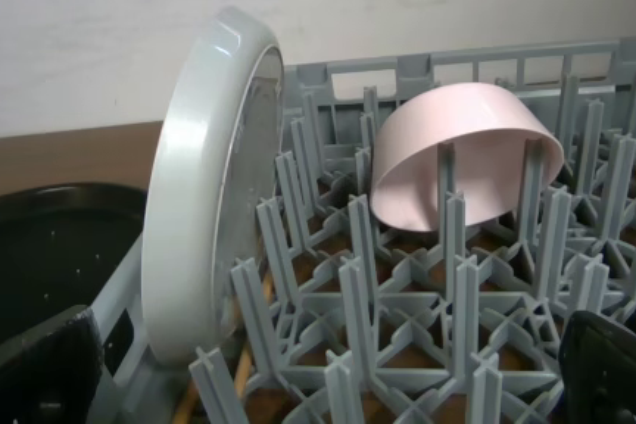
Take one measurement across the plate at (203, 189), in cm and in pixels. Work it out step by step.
Real size ~ 16.3 cm
Opposite edges: (172, 364), (247, 15)
Apparent size = sqrt((247 - 172)**2 + (364 - 15)**2) = 357 px
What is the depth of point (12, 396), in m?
0.069
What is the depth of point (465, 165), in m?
0.325
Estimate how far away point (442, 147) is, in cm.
26.6
